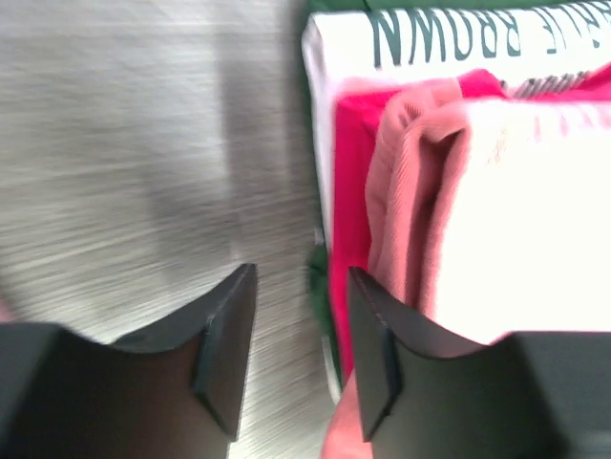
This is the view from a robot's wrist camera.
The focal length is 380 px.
Query: side-to-side offset of the pink cloth near (359, 110) from fingertips
Tell me briefly.
Result: 2 centimeters to the right, approximately.
Query: How far does the TCP still need to travel forward to reach the level of the pink cloth near (359, 110)? Tell me briefly.
Result: About 3 centimeters, forward only.
